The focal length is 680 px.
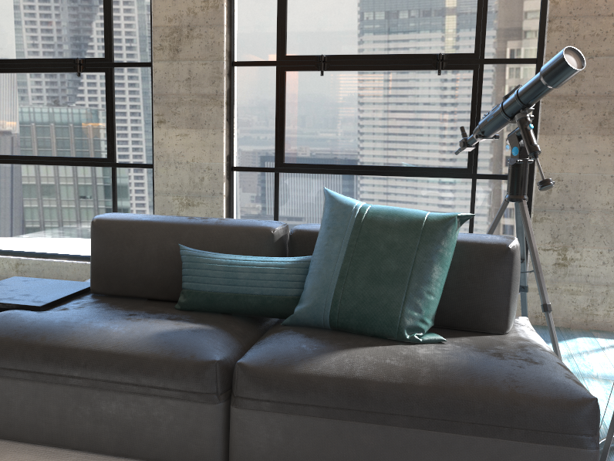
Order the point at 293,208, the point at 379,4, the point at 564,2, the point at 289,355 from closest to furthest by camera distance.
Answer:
the point at 289,355
the point at 564,2
the point at 379,4
the point at 293,208

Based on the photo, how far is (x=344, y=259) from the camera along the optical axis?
2.23 meters

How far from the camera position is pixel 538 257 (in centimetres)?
311

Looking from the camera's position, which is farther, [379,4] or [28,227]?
[28,227]

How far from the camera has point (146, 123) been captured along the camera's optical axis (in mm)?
4298

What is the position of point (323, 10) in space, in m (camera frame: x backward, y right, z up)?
(-3.96, 0.09, 1.26)

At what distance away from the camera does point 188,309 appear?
2.46 meters

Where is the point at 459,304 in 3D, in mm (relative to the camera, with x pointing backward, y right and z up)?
(-2348, 519, -253)

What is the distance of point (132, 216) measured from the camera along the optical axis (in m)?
2.73

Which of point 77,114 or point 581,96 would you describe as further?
point 77,114

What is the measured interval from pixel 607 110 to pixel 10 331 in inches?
120

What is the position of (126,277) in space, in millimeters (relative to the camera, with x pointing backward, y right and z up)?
(-2668, -713, -185)

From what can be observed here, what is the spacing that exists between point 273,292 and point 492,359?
2.52 ft

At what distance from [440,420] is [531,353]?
16.3 inches

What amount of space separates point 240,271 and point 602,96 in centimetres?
231

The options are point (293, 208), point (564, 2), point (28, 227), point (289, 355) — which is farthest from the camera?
point (28, 227)

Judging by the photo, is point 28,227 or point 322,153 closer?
point 322,153

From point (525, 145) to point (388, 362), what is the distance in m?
1.55

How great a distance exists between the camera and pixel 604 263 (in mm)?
3731

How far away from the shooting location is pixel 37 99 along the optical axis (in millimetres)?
4446

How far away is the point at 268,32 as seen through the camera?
4.05 meters

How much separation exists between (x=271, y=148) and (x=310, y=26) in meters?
0.74

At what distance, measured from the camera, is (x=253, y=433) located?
1992 mm
